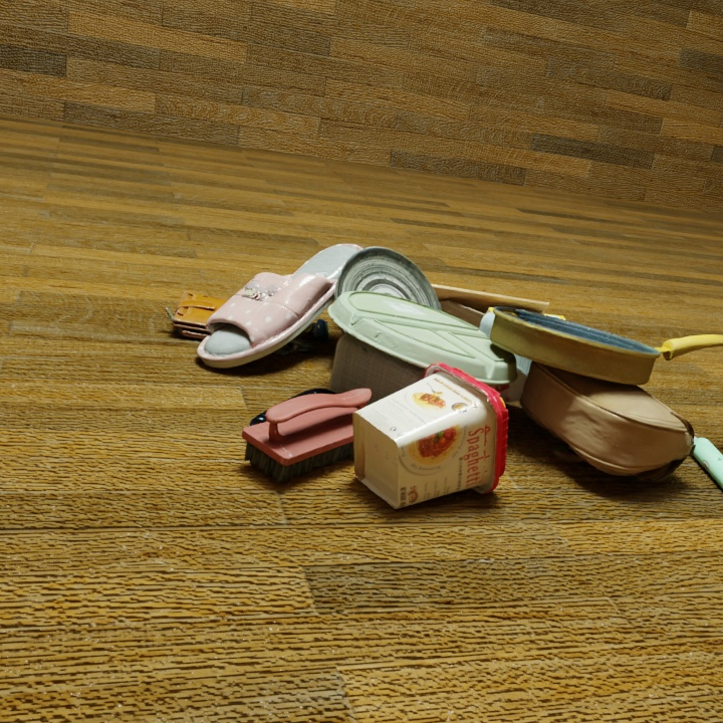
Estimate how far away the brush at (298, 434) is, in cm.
90.7
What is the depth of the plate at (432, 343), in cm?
105.3
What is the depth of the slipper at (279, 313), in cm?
116.5
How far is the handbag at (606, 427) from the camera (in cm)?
104.8
